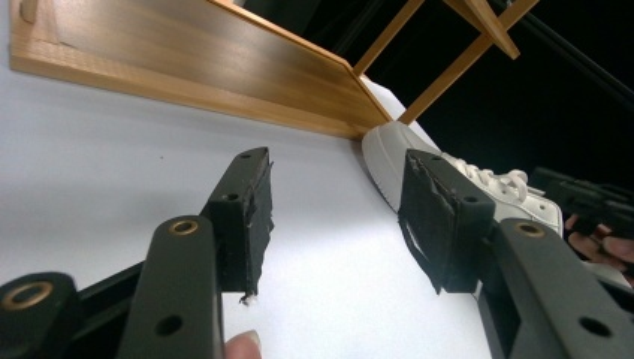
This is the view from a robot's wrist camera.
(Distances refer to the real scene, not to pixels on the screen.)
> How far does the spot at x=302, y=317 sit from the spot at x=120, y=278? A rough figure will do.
approximately 13 centimetres
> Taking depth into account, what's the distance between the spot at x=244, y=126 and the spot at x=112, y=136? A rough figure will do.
approximately 11 centimetres
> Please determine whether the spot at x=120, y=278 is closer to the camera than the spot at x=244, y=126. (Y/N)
Y
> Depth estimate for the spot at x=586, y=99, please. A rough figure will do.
approximately 101 centimetres
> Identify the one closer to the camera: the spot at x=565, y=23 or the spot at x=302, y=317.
the spot at x=302, y=317
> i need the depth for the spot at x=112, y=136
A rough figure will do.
approximately 18 centimetres
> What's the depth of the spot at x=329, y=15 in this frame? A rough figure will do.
approximately 173 centimetres
